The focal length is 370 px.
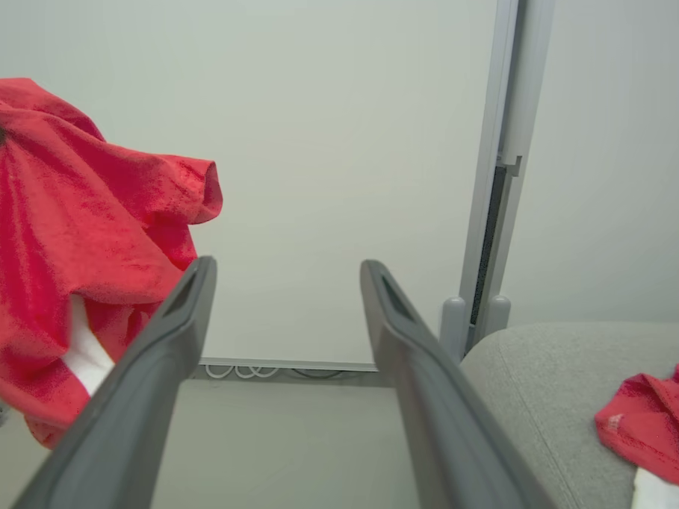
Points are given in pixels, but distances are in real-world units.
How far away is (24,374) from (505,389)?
40.0 cm

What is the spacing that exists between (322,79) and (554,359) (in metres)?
0.486

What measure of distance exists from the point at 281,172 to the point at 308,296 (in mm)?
249

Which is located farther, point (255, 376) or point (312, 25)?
point (255, 376)

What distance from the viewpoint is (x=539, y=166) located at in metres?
0.640

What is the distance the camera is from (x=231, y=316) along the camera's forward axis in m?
0.736

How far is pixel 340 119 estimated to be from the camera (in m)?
0.596

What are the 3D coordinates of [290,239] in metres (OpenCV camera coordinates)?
(-0.092, -0.027, 0.674)

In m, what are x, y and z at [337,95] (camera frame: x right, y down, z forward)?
(-0.005, -0.254, 0.581)

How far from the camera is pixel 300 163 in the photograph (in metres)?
0.621

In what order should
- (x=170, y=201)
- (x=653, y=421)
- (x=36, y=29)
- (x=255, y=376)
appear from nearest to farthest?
(x=170, y=201) → (x=653, y=421) → (x=36, y=29) → (x=255, y=376)

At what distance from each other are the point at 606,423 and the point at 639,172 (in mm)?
522

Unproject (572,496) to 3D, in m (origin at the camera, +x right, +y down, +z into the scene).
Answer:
(0.164, 0.172, 0.273)

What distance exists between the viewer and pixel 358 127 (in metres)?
0.602

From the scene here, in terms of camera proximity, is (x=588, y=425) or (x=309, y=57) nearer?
(x=588, y=425)

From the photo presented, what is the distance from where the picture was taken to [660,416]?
0.292 m

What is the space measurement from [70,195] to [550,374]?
42.1 cm

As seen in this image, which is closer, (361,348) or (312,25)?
(312,25)

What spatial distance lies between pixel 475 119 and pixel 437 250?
228mm

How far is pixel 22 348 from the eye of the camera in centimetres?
12.3

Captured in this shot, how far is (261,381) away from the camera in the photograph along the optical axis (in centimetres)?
83.5

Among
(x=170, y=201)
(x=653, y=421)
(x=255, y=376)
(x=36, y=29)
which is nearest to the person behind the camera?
(x=170, y=201)

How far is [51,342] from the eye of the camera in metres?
0.129
